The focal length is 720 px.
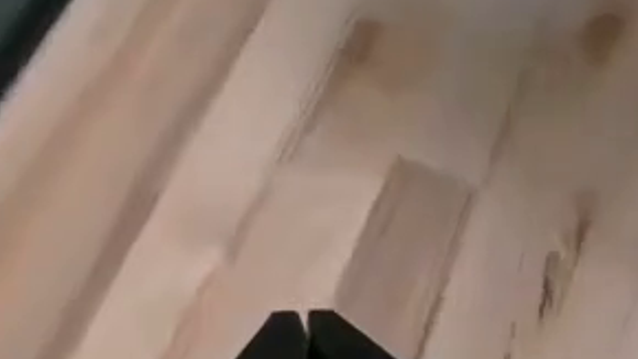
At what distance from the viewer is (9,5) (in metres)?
0.364

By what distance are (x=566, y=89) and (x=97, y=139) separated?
223 millimetres

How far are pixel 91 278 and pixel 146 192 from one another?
0.153 ft

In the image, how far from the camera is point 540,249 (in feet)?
1.035

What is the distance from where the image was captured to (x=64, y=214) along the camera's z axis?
0.316 metres

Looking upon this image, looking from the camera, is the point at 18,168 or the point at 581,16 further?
the point at 581,16

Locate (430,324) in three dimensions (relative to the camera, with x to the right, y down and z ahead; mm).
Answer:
(45, 61, 300)

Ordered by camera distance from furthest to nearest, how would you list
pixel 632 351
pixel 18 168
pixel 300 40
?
pixel 300 40 → pixel 18 168 → pixel 632 351

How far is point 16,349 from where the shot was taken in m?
0.289

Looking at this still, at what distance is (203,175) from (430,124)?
10.8cm

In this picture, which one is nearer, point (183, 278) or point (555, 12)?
point (183, 278)

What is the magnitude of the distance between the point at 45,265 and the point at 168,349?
2.71 inches

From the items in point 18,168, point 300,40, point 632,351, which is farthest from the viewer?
point 300,40

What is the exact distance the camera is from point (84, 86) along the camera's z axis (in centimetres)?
34.5

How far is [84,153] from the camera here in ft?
1.082

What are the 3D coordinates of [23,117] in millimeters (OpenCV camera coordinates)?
(-145, -30, 337)

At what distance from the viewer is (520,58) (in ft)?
1.172

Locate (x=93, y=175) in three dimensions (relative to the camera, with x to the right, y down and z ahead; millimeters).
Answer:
(-106, -2, 325)

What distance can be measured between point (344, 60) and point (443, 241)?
0.334ft

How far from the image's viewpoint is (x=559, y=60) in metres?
0.358

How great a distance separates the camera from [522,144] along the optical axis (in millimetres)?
337

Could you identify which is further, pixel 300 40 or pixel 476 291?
pixel 300 40

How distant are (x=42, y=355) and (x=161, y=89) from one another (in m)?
0.138
